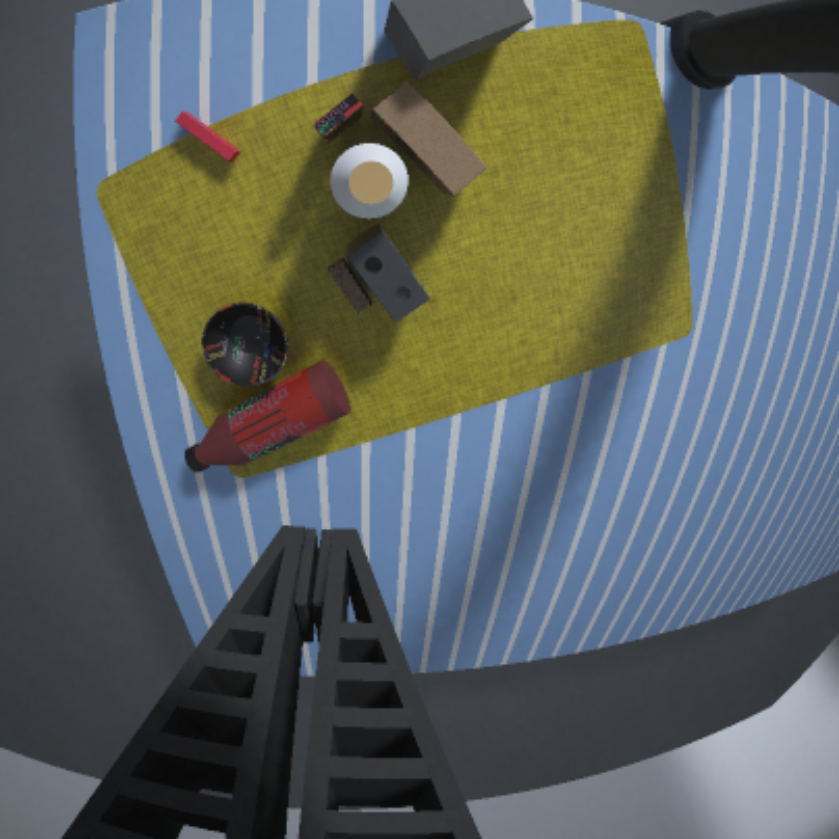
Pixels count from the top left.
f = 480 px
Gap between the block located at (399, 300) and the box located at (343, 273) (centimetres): 1 cm
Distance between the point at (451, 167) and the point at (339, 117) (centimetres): 10 cm
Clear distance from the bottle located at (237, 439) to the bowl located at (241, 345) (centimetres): 1 cm
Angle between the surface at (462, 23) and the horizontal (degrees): 0 degrees
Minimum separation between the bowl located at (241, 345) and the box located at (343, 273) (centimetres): 6 cm
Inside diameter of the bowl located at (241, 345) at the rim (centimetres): 8 cm
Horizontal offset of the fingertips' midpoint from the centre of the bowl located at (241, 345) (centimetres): 13 cm
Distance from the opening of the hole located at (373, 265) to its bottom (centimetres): 1 cm
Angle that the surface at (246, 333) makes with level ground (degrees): 0 degrees
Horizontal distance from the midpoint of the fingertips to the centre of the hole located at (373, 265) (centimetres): 3 cm
